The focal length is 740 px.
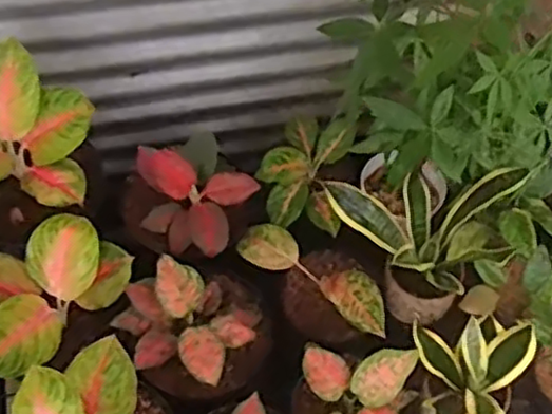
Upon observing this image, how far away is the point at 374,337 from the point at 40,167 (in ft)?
2.05

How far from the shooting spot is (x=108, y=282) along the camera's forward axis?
1.19 m

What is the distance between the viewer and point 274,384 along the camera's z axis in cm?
117.2

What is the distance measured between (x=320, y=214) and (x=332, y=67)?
0.36m

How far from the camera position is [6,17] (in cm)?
130.8

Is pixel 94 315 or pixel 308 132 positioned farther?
pixel 308 132

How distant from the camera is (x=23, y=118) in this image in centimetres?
126.0

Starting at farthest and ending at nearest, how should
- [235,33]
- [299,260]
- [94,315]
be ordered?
1. [235,33]
2. [299,260]
3. [94,315]

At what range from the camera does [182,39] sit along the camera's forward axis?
1.43 meters

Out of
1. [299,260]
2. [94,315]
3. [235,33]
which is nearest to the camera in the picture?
[94,315]

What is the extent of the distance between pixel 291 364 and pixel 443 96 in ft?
1.59

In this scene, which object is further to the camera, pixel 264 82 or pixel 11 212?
pixel 264 82

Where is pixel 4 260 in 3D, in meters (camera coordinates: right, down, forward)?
(-0.420, 0.083, 1.166)

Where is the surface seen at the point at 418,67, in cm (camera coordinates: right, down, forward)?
(20.6, -20.2, 107.5)

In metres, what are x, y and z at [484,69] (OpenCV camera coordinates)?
(0.290, -0.191, 1.026)

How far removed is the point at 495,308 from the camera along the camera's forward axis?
1.28 meters

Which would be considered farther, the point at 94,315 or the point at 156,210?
the point at 156,210

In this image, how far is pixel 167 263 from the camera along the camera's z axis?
3.647ft

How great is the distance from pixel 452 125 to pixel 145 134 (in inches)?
28.98

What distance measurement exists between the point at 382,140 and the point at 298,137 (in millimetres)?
307

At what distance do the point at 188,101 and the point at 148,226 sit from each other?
32.4 cm

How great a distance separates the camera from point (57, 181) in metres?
1.26

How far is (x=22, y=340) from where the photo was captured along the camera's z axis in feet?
3.58
